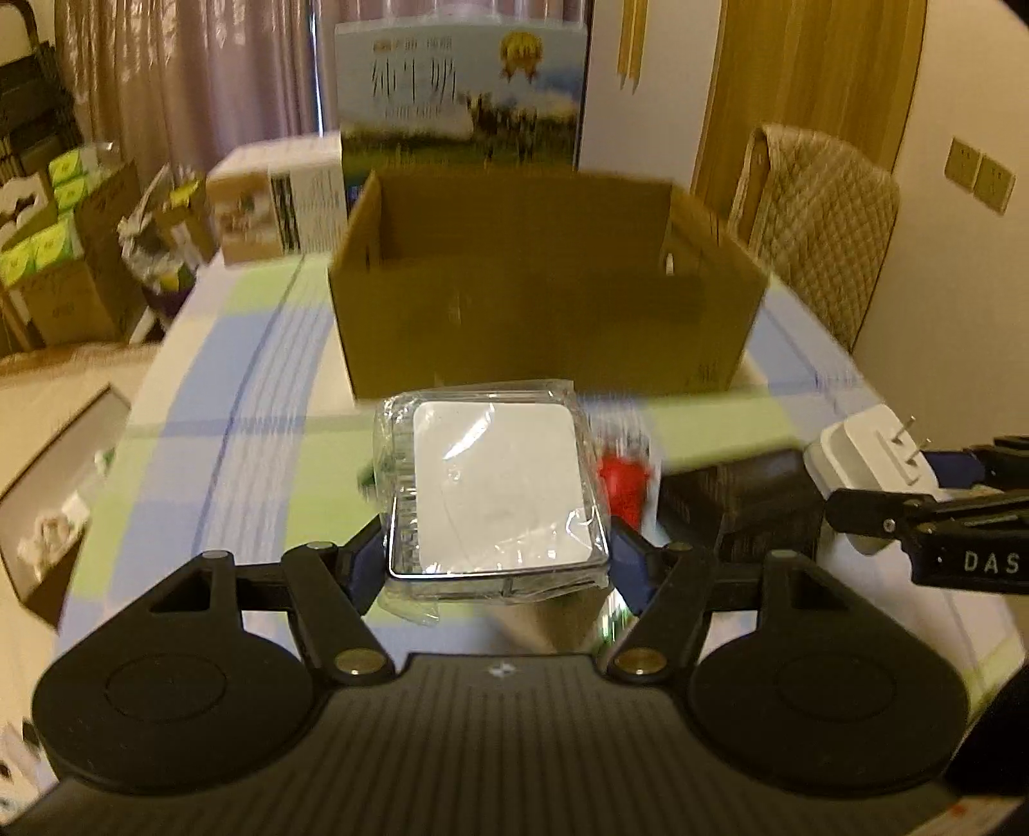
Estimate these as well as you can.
### If this photo were flipped vertically, top to bottom, would the padded chair located at x=824, y=219 be on the right or left side of the white square insert located at x=496, y=489?
Right

### Which has fewer pixel columns between it and the image's right edge: the white square insert located at x=496, y=489 or the padded chair located at x=824, y=219?
The padded chair

### Pulled directly away from the camera, would the padded chair located at x=824, y=219 lead the way ahead of the white square insert located at x=496, y=489?
Yes

